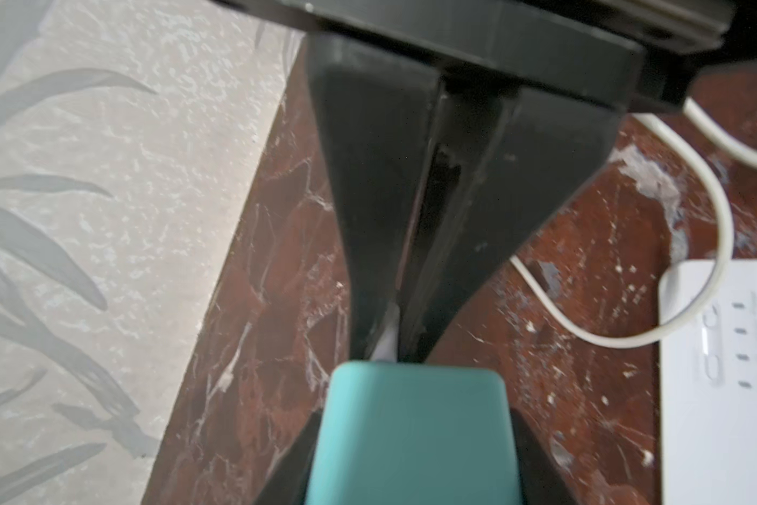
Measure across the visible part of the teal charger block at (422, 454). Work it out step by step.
Physical size ≈ 4.0 cm
Opposite edges: (314, 454), (516, 454)
Size in the image = 516 - 314 = 202 px
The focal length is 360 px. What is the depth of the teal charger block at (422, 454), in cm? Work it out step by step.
Depth = focal length · physical size / size in the image = 360 · 4.0 / 202 = 7.1 cm
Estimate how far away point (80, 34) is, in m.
0.396
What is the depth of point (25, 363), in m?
0.350
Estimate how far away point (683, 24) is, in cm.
6.0
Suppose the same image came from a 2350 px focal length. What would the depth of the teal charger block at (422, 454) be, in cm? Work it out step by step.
Depth = focal length · physical size / size in the image = 2350 · 4.0 / 202 = 46.5 cm
